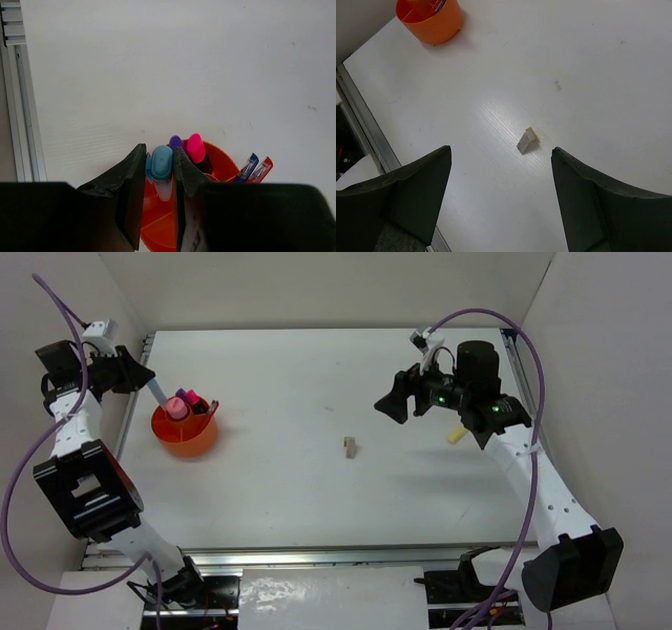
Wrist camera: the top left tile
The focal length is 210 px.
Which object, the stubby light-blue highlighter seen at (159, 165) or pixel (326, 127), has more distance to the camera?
pixel (326, 127)

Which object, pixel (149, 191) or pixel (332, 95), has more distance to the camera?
pixel (332, 95)

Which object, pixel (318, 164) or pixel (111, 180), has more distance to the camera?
pixel (318, 164)

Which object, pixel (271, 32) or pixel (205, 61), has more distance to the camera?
pixel (271, 32)

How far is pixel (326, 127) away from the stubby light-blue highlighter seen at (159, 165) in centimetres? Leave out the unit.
49.1

